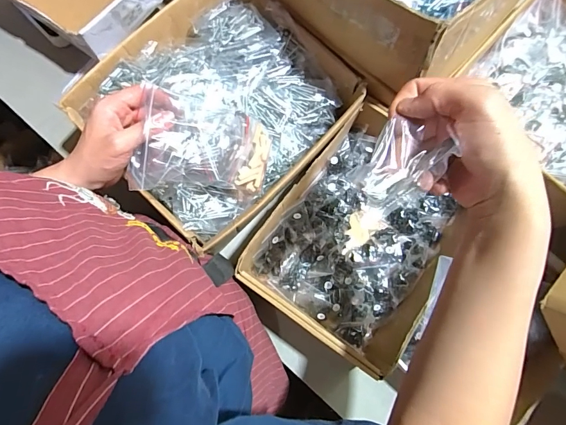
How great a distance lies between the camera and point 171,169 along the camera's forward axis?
0.399 m

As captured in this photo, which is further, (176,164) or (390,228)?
(390,228)

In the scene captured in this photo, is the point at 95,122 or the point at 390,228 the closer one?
the point at 95,122

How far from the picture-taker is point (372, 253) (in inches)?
20.16

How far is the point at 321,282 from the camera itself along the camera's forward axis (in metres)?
0.502

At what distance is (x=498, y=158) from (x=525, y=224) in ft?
0.161

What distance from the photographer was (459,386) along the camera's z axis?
25.9 cm

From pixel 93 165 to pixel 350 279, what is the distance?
353 mm

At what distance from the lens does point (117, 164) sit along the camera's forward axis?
374mm

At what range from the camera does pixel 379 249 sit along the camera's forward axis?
0.524 meters

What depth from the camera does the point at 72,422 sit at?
0.469 ft

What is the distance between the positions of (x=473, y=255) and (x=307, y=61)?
35.9 cm

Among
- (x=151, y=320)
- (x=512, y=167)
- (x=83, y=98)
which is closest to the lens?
(x=151, y=320)

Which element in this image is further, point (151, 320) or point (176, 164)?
point (176, 164)

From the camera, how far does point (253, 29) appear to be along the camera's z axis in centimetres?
47.8

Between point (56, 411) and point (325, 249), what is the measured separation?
392 millimetres

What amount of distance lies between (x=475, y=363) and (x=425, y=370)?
37 millimetres

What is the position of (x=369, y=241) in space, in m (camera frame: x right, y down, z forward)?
(0.127, 0.042, 0.529)

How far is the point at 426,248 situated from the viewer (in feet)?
1.633

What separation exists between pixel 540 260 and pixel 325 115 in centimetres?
34.4

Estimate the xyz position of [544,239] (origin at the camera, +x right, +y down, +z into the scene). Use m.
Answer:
(0.173, 0.018, 0.238)

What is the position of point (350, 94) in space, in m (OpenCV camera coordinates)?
(0.092, -0.161, 0.490)

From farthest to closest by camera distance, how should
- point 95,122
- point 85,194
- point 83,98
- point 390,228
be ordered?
point 390,228 > point 83,98 > point 95,122 > point 85,194
